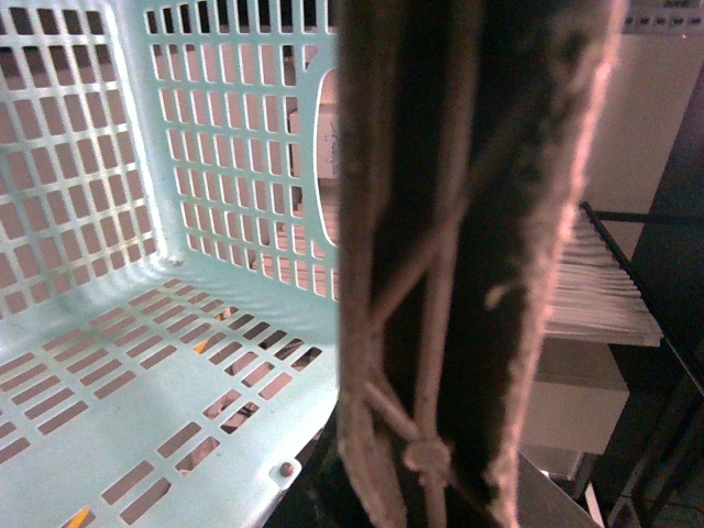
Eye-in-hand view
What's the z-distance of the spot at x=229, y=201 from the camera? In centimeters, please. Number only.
32.8

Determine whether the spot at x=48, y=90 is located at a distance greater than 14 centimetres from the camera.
Yep.

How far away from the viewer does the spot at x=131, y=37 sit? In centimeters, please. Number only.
29.0

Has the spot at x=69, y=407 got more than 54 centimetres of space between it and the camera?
Nope.

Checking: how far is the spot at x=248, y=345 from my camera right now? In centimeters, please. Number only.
28.7

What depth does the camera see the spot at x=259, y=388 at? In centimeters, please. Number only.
25.5

